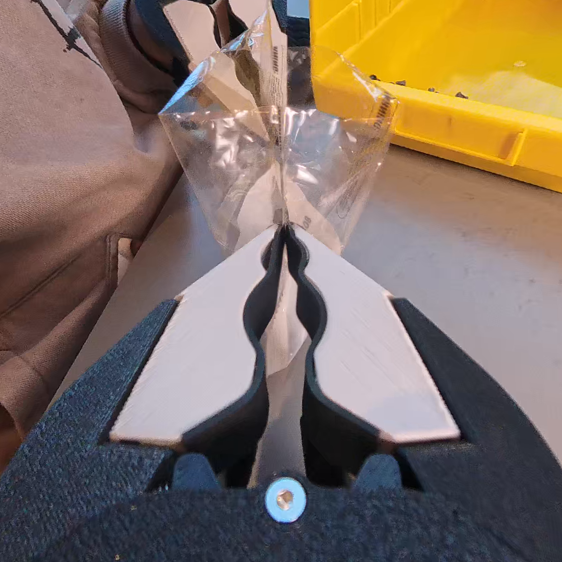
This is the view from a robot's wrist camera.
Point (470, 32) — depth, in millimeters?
336 millimeters
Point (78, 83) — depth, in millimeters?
251 millimeters
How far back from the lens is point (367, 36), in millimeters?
270 millimeters
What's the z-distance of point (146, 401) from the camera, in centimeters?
7.1 centimeters
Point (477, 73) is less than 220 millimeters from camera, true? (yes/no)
no
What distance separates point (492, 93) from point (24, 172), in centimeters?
33.6 centimeters
